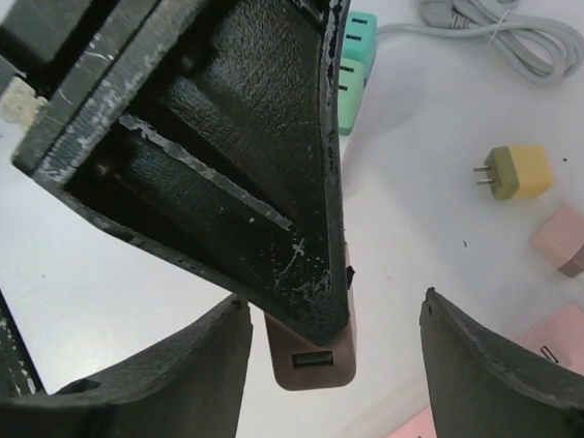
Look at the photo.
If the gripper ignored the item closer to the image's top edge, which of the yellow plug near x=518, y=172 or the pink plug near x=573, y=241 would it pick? the pink plug
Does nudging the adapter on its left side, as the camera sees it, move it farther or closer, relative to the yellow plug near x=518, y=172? closer
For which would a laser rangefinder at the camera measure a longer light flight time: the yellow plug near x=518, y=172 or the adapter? the yellow plug
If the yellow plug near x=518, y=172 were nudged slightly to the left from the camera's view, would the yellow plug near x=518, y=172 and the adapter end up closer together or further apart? closer together
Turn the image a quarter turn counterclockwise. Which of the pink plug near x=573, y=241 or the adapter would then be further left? the pink plug
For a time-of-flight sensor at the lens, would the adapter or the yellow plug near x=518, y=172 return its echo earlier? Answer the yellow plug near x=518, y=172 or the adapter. the adapter
